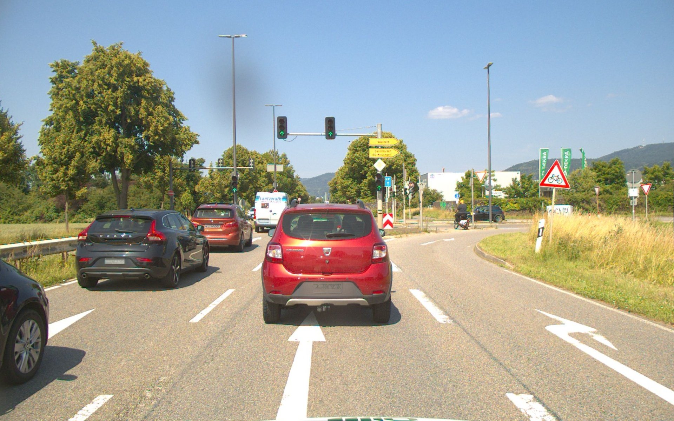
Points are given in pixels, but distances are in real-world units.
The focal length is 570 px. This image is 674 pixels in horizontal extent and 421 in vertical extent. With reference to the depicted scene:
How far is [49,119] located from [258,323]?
52.7m

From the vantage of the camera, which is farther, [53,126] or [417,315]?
[53,126]

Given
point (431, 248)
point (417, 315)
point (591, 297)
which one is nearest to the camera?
point (417, 315)

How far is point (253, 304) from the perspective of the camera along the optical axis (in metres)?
8.83

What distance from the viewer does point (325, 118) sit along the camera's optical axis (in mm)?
36979

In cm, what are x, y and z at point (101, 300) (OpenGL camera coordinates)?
(-402, -148, -945)

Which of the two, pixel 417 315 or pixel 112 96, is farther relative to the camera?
pixel 112 96

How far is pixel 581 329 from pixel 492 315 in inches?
51.7

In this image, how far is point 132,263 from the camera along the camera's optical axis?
32.3ft

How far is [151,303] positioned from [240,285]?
226 centimetres

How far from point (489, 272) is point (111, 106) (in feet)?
153

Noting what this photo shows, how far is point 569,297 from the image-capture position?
9617 millimetres

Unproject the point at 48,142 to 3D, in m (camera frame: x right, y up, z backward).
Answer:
(-26.68, 5.62, -51.43)

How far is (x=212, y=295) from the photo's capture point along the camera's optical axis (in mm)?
9793

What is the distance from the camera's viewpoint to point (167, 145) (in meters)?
57.5

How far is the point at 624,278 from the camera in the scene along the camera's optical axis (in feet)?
38.2

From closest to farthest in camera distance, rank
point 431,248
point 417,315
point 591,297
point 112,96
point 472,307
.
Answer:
point 417,315 < point 472,307 < point 591,297 < point 431,248 < point 112,96

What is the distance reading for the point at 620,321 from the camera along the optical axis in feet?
25.1

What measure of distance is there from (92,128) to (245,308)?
4911 cm

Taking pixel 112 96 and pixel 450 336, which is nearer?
pixel 450 336

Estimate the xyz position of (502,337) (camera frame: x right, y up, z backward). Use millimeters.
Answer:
(1878, -1466, -6674)

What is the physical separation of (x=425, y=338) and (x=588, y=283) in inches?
227

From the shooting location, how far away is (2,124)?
33.7m
